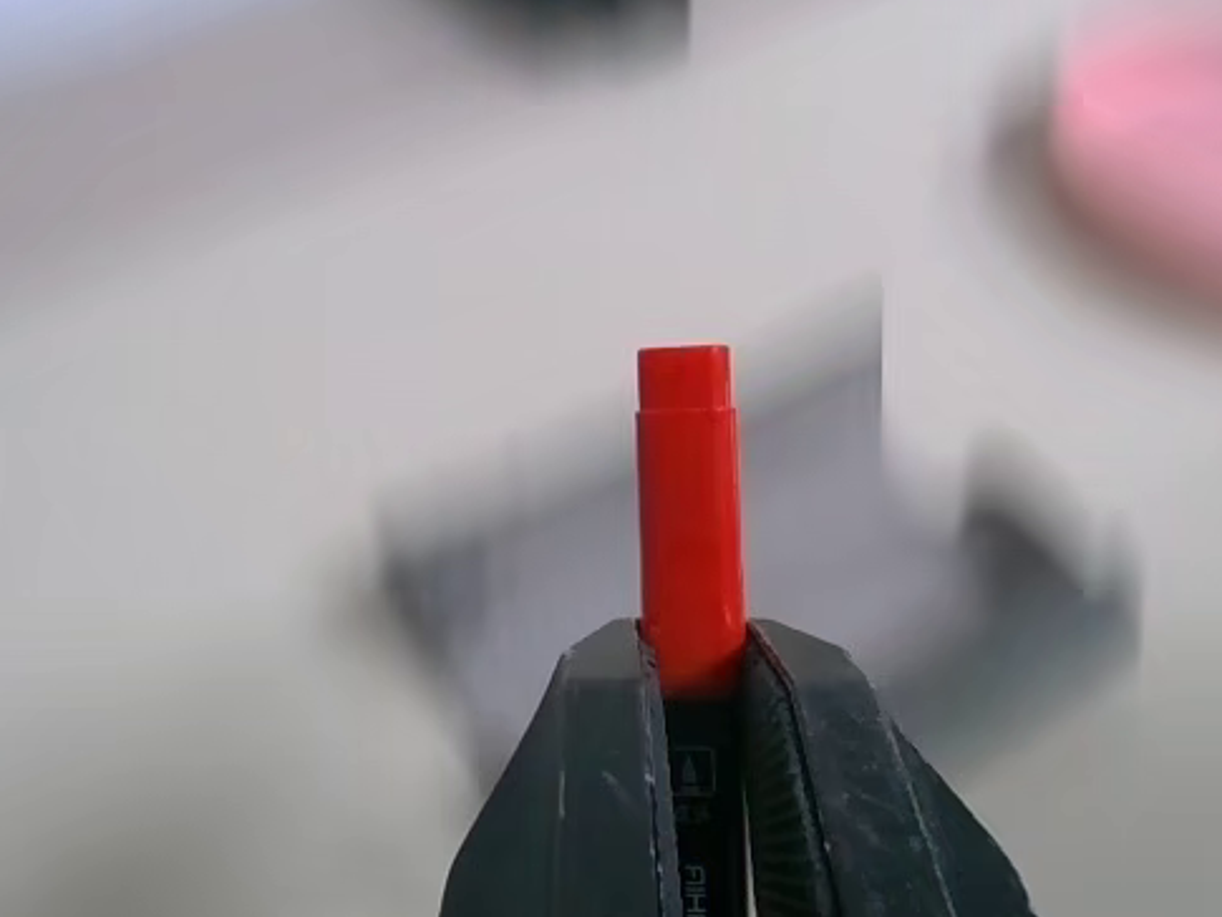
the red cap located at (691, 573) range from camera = 9 cm
